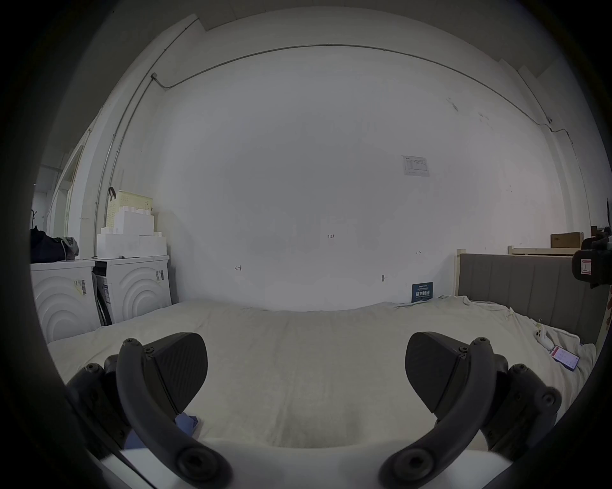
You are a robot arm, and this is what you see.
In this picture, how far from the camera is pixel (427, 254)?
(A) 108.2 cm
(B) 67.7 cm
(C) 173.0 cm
(A)
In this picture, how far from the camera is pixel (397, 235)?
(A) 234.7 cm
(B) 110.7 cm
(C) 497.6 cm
(B)
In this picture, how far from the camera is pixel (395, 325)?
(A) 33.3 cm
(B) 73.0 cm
(B)
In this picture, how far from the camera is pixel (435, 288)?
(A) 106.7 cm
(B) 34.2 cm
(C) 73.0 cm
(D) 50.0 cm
(A)
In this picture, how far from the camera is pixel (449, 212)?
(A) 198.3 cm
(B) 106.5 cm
(B)
